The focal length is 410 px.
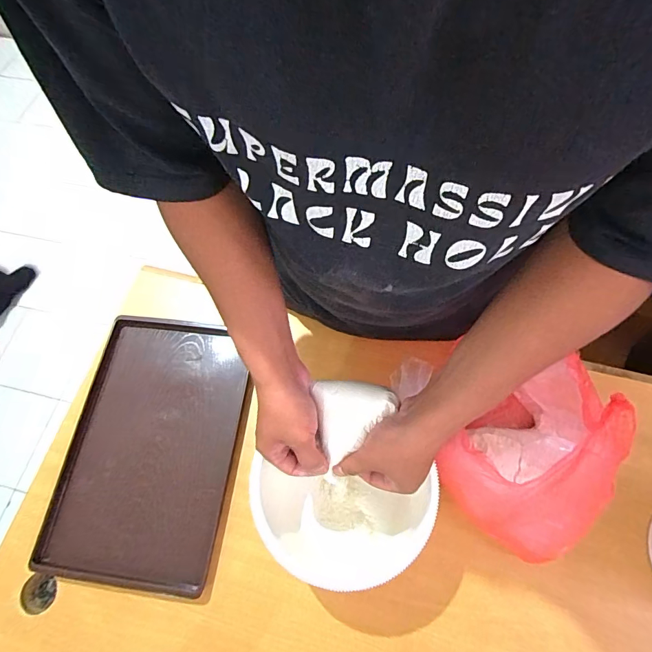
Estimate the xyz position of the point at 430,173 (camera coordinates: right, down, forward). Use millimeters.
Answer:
(59, -86, 230)

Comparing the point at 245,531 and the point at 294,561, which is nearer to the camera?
the point at 294,561

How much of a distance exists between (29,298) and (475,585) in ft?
5.95

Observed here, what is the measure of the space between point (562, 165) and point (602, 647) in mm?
592

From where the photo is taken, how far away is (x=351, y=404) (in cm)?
42.8

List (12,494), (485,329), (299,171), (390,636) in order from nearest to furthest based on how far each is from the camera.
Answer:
(299,171), (485,329), (390,636), (12,494)

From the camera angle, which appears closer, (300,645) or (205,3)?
(205,3)

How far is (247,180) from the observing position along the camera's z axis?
0.961ft

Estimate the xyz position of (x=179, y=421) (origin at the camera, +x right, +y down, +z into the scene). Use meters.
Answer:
(-0.222, 0.145, 0.620)

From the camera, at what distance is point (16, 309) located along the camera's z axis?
5.093ft

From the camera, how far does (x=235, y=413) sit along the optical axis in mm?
609

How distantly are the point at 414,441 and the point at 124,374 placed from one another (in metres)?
0.48

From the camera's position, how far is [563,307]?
318mm

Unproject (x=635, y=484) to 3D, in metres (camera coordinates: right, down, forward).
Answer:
(0.419, 0.214, 0.551)

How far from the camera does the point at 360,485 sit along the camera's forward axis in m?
0.56

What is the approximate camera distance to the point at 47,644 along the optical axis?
0.51m

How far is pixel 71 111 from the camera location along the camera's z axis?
314 millimetres

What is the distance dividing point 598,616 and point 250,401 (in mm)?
528

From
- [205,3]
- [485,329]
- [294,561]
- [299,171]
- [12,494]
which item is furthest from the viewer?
[12,494]

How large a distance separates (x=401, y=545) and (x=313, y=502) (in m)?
0.15

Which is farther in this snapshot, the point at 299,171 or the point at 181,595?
the point at 181,595

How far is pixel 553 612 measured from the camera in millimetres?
505

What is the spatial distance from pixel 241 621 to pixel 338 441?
0.29 m
